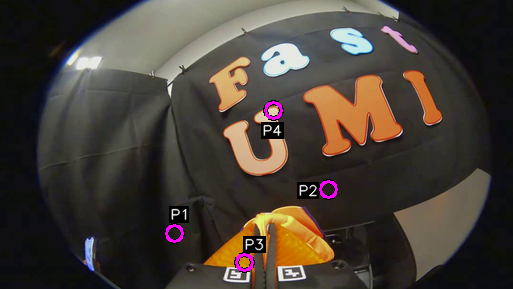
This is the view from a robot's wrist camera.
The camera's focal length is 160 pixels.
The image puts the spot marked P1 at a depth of 601 mm.
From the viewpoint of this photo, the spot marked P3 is 70 mm away.
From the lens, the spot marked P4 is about 731 mm away.
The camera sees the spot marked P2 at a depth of 623 mm.
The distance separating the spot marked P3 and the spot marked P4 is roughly 718 mm.
